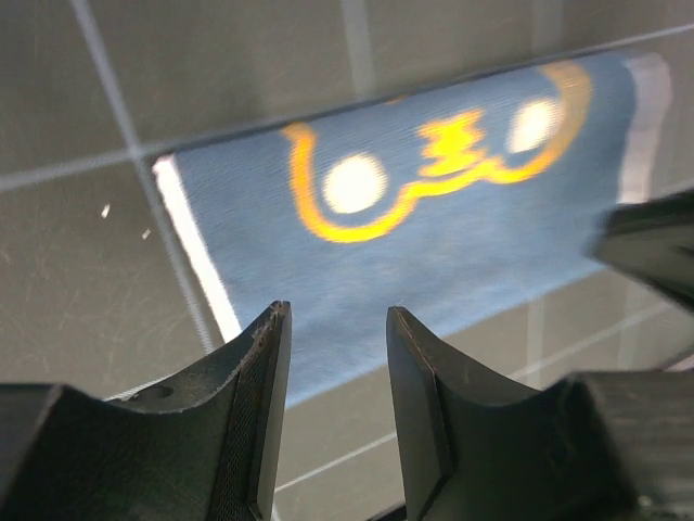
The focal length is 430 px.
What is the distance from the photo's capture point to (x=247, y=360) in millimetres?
94

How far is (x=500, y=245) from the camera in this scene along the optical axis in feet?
0.780

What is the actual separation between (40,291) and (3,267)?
16mm

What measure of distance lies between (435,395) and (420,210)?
0.470ft

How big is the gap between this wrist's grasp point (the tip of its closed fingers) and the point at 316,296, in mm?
57

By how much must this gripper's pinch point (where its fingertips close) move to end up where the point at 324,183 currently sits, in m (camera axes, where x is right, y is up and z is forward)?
(-0.007, 0.052, 0.034)

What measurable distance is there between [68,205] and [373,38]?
150 millimetres

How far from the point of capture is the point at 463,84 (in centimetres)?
20.5

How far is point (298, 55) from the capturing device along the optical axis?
184 mm

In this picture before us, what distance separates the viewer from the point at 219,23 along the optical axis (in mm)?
168

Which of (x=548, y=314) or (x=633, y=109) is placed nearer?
(x=633, y=109)

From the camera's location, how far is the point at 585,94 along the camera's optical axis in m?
0.223

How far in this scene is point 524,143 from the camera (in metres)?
0.218

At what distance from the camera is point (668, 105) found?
0.924ft

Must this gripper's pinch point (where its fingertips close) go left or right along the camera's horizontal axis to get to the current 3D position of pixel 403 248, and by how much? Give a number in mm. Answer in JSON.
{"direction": "right", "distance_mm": 31}

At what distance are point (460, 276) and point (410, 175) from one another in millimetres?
69

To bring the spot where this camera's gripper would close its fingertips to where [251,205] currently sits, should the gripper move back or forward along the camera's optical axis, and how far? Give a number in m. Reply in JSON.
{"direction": "forward", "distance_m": 0.028}

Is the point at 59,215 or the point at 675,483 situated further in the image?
the point at 59,215

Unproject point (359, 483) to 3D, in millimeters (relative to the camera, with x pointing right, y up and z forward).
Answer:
(8, -155, 298)

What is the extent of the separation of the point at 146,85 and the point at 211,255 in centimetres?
7.2

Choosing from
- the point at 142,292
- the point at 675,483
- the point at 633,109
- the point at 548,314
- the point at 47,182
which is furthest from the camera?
the point at 548,314

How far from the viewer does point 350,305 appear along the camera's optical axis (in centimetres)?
21.3

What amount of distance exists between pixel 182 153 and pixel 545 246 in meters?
0.205

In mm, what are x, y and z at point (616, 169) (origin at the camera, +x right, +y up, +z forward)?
(162, 56, 255)

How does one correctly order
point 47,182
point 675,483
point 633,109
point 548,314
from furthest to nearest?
point 548,314
point 633,109
point 47,182
point 675,483

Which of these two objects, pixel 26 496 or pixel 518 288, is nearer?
pixel 26 496

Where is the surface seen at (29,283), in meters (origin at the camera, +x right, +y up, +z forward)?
(-0.133, -0.009, 0.176)
